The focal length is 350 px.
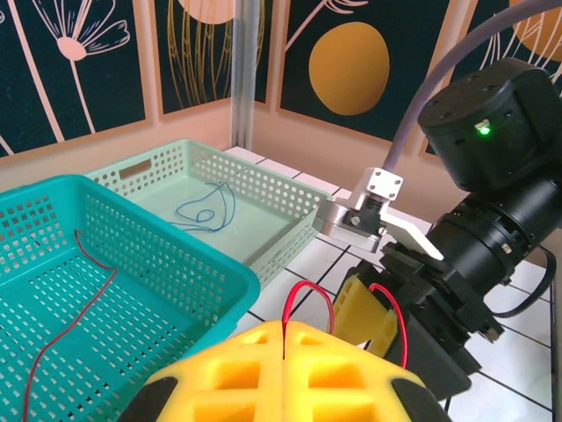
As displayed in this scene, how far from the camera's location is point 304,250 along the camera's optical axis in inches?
22.24

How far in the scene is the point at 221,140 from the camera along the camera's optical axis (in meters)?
0.882

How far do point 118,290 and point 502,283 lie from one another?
0.425 m

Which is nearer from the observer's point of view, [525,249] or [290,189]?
[525,249]

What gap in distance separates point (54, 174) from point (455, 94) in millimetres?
588

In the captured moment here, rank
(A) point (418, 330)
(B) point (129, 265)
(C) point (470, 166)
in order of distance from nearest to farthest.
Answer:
(A) point (418, 330)
(C) point (470, 166)
(B) point (129, 265)

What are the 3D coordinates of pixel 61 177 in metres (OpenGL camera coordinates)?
(-0.299, 0.049, -0.472)

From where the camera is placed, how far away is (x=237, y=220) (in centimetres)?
60.8

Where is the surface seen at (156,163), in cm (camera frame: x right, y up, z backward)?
(-22.6, 9.2, -64.0)

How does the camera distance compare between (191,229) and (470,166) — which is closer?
(470,166)

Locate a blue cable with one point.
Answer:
[206,209]

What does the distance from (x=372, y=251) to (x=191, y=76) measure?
25.09 inches

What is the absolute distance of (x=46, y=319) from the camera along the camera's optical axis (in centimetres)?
40.4

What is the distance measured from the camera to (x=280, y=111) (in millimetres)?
836

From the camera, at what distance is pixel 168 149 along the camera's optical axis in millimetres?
653

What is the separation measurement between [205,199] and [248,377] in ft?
1.966

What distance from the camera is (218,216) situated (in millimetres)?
612

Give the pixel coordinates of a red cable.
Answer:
[288,303]

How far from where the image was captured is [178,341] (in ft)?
1.321
